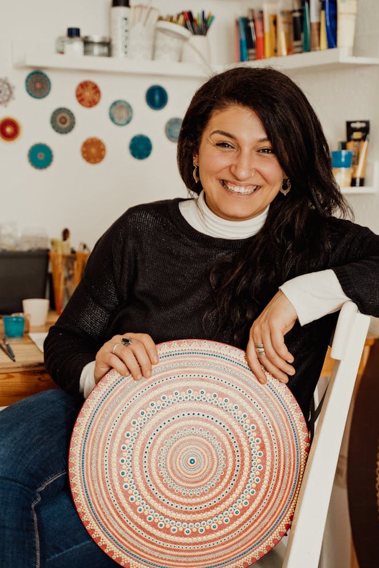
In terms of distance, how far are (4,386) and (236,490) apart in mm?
711

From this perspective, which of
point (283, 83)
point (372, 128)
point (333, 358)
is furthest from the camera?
point (372, 128)

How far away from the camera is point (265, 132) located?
1373 millimetres

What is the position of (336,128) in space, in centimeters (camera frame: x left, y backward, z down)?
(-45, -231, -47)

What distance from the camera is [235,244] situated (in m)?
1.44

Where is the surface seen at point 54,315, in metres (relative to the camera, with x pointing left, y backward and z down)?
(0.42, -2.36, 0.10)

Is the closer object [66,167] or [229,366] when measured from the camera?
[229,366]

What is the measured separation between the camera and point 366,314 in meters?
1.24

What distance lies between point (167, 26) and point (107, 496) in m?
1.71

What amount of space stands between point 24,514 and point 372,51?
1.61 metres

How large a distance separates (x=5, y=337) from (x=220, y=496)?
39.0 inches

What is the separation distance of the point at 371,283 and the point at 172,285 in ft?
1.25

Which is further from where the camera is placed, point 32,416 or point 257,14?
point 257,14

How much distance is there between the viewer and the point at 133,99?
8.52 ft

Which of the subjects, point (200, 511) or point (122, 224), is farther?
point (122, 224)

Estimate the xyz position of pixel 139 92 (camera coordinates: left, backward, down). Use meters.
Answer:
(0.17, -2.61, -0.65)

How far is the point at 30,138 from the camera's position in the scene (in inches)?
96.9

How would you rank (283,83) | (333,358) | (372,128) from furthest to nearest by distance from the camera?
1. (372,128)
2. (283,83)
3. (333,358)

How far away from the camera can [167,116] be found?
8.72ft

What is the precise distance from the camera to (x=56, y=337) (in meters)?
1.50

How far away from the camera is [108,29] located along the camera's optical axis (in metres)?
2.53

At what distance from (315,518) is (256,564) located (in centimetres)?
18

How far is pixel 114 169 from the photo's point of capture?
2590 millimetres
